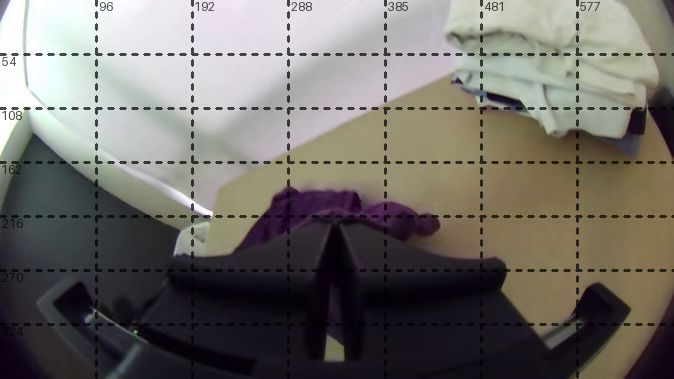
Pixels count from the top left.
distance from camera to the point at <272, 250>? 2.2 in
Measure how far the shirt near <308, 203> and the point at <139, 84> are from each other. 24.8 in
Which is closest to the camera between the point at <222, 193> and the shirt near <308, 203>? the shirt near <308, 203>
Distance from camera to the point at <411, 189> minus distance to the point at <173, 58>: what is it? -4.0 in
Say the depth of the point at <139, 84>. 20.3 in
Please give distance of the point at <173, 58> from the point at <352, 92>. 18.9 in
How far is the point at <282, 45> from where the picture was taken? 18.6 in
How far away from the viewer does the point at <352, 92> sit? 22.4 in
